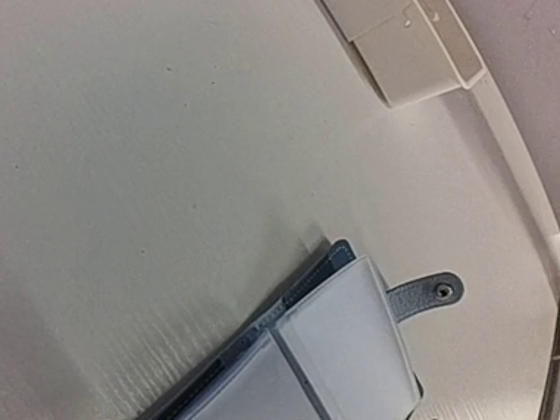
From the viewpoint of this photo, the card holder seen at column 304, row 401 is 196 mm away.
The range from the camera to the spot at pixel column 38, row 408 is 131 mm.
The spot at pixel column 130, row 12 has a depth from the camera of 210 mm.
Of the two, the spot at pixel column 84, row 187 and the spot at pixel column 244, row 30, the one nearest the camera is the spot at pixel column 84, row 187.
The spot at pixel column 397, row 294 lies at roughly 272 mm from the camera.
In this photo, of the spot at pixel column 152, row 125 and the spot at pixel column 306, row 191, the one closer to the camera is the spot at pixel column 152, row 125.
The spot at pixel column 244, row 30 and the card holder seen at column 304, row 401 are 194 mm apart.
